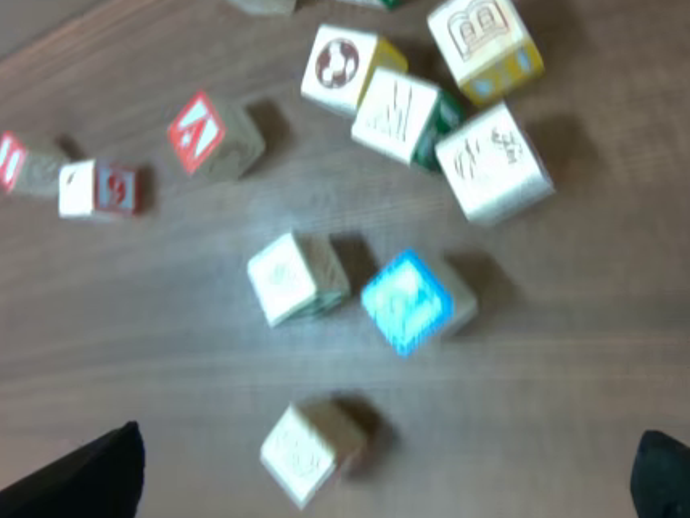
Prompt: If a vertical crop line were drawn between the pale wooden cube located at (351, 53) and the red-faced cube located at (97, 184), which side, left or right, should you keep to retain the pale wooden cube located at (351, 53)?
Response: Right.

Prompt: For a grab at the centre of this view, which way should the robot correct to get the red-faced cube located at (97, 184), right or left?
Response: Left.

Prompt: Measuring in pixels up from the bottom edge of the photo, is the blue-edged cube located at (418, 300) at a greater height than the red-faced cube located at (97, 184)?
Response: No.

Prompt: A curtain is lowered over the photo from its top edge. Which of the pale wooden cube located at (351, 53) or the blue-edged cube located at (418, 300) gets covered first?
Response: The pale wooden cube.

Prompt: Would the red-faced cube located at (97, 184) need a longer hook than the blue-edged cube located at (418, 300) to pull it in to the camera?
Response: Yes.

